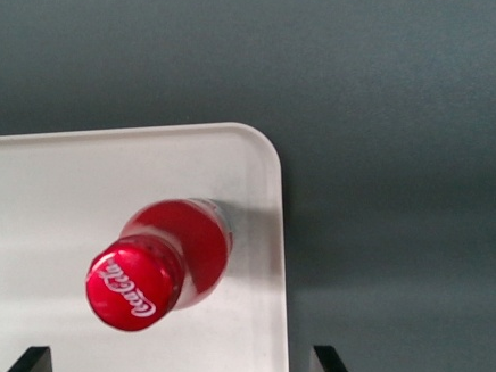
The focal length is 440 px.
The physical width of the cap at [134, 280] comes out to 3.5 cm.
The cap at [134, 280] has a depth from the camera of 15.0 cm.
